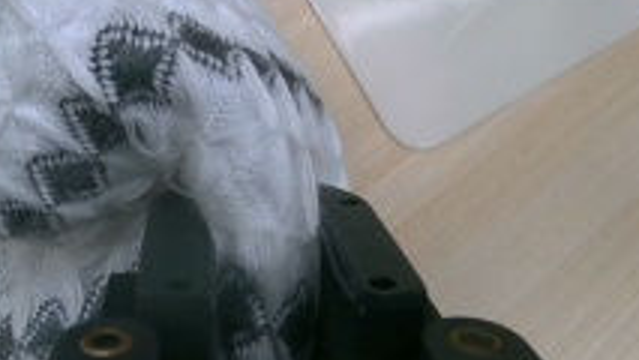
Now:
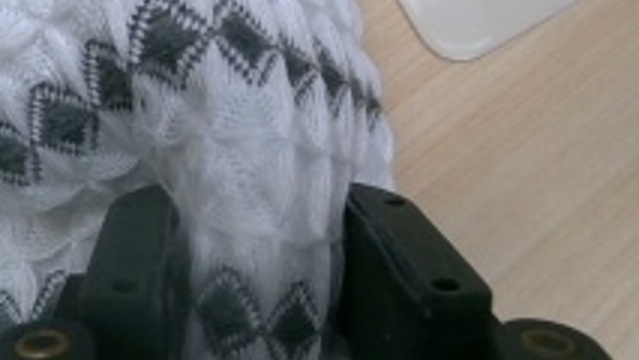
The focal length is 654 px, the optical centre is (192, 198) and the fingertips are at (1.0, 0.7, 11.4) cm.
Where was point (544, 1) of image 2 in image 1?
[500, 91]
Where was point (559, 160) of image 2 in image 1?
[516, 243]
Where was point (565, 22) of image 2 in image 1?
[520, 111]
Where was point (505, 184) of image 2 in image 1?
[464, 267]
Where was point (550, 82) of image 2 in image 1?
[507, 168]
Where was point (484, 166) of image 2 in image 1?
[445, 250]
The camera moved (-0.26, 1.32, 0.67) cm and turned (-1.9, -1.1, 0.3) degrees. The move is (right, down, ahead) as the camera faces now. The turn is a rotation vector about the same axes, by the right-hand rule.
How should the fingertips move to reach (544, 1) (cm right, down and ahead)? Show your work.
Same point in image 1: (500, 91)
Lens distortion: small
With the camera's turn undone = (500, 91) rotated by (1.9, 1.1, -0.3) degrees = (517, 66)
Disparity in y = 66 - 1 = 65 px
Pixels from centre = 66 - 198 = -132 px
Depth = (focal length * move down - pixels from centre * move ahead) / disparity = (654 * 1.32 - (-132) * 0.67) / 65 = (863.28 - (-88.44)) / 65 = 951.72 / 65 = 14.6 cm
Right of the camera = (x - centre x) * depth / focal length = (544 - 192) * 14.6 / 654 = 7.9 cm
Down from the camera = (y - centre y) * depth / focal length = (1 - 198) * 14.6 / 654 = -4.4 cm
From the fingertips = (right, down, depth) - fingertips = (7.9, -4.4, 14.6) - (1.0, 0.7, 11.4) = (6.9, -5.1, 3.2) cm
If I closed now, would that point be between the fingertips? no
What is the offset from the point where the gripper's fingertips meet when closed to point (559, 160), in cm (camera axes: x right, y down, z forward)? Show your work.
Same point in image 1: (516, 243)
Lens distortion: small
With the camera's turn undone = (516, 243) rotated by (1.9, 1.1, -0.3) degrees = (531, 220)
Disparity in y = 220 - 160 = 60 px
Pixels from centre = 220 - 198 = 22 px
Depth = (focal length * move down - pixels from centre * move ahead) / disparity = (654 * 1.32 - 22 * 0.67) / 60 = (863.28 - 14.74) / 60 = 848.54 / 60 = 14.1 cm
Right of the camera = (x - centre x) * depth / focal length = (559 - 192) * 14.1 / 654 = 7.9 cm
Down from the camera = (y - centre y) * depth / focal length = (160 - 198) * 14.1 / 654 = -0.8 cm
From the fingertips = (right, down, depth) - fingertips = (7.9, -0.8, 14.1) - (1.0, 0.7, 11.4) = (6.9, -1.5, 2.7) cm
If I closed now, would that point be between the fingertips? no
